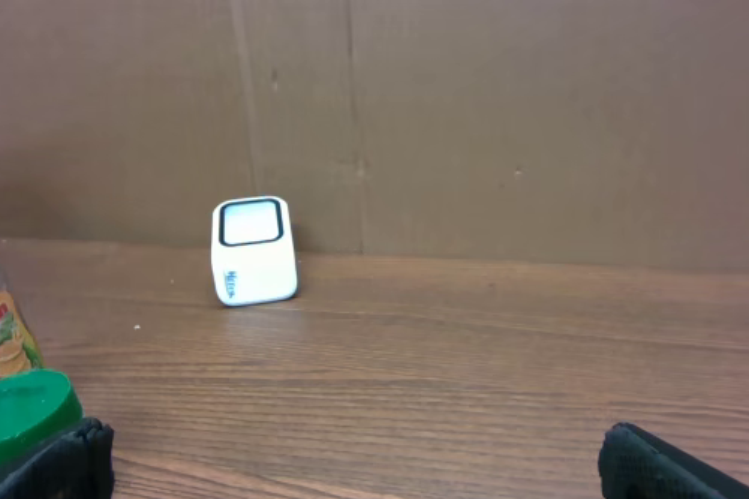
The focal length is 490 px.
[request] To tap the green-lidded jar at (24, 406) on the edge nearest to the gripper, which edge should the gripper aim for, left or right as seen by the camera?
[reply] right
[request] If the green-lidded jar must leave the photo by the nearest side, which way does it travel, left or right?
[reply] left
